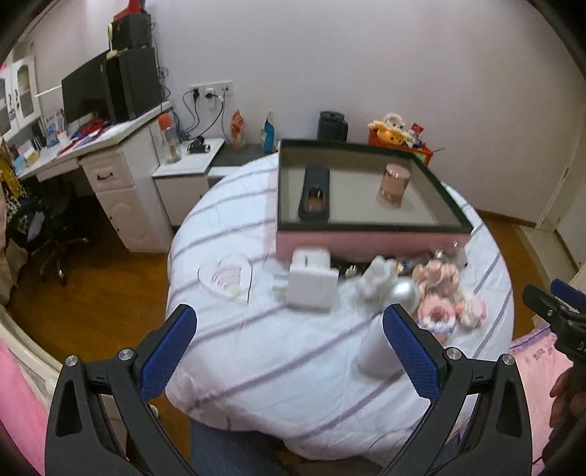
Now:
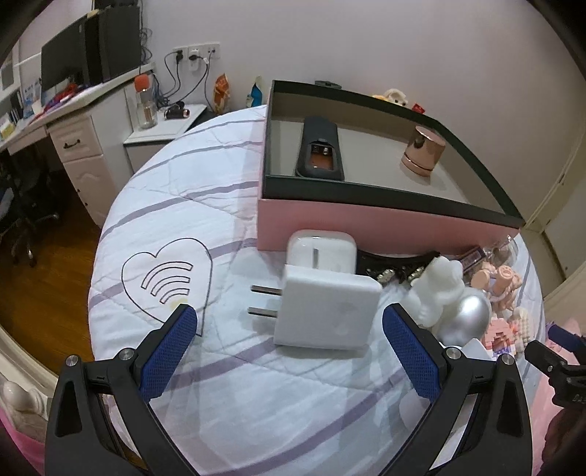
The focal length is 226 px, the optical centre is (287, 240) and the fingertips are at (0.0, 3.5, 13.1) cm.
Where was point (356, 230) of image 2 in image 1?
[333, 245]
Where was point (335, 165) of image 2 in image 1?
[324, 205]
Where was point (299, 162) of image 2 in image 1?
[300, 206]
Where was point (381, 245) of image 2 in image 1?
[350, 253]
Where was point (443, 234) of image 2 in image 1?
[398, 244]
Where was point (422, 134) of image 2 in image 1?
[391, 172]
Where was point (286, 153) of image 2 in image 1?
[292, 199]
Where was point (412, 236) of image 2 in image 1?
[374, 246]
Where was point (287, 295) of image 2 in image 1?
[290, 277]
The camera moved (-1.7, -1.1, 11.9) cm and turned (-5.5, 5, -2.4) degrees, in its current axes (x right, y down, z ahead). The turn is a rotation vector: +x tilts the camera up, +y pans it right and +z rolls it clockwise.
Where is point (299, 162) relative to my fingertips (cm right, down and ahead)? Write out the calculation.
Same point in image 1: (300, 206)
Lens distortion: small
Without the rotation = (300, 206) rotated by (5.5, -5, 2.4) degrees = (282, 184)
Parallax in y = 184 - 162 = 22 px
Pixels from centre = 184 - 240 = -56 px
Depth = (focal length · move down - pixels from centre · move ahead) / parallax = (226 · (-1.1) - (-56) · 11.9) / 22 = (-248.6 - (-666.4)) / 22 = 417.8 / 22 = 19.0 cm
Right of the camera ≈ 1.0 cm
Down from the camera ≈ -6.8 cm
Offset = (right, down, depth) - fingertips = (1.0, -6.8, 19.0) - (0.0, 3.5, 13.1) = (1.0, -10.3, 5.9) cm
Between the fingers? no
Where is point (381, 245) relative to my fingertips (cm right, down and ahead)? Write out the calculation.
Same point in image 1: (350, 253)
Lens distortion: too large to triangulate
Depth by eye ≈ 15.3 cm
Right of the camera ≈ 6.7 cm
Down from the camera ≈ 0.4 cm
Offset = (right, down, depth) - fingertips = (6.7, 0.4, 15.3) - (0.0, 3.5, 13.1) = (6.7, -3.1, 2.2) cm
Between the fingers? no
